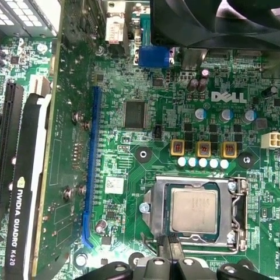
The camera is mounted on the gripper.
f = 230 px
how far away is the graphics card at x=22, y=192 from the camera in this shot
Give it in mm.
99 millimeters
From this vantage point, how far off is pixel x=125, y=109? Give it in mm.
173 millimeters
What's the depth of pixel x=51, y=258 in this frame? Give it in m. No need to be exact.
0.11 meters
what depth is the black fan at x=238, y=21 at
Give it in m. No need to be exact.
0.11 meters
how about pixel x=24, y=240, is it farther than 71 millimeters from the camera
Yes
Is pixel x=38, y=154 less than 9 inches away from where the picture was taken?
Yes
